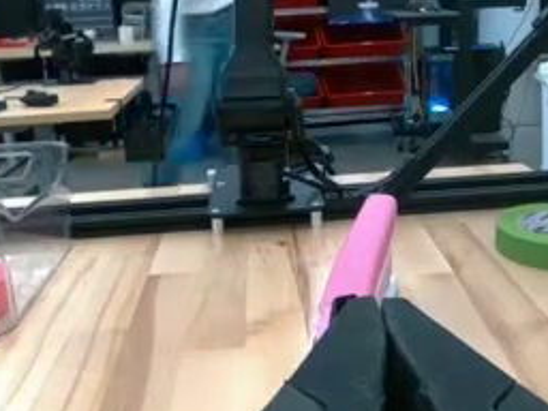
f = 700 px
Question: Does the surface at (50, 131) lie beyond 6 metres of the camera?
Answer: no

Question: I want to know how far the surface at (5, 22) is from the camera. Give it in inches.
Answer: It's roughly 193.3 inches from the lens.

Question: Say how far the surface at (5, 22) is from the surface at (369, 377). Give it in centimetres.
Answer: roughly 533.2 centimetres

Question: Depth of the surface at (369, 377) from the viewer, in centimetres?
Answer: About 7.6 centimetres.

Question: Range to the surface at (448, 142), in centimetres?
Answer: The camera is 75.0 centimetres from the surface at (448, 142).

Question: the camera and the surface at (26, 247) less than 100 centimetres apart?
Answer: yes

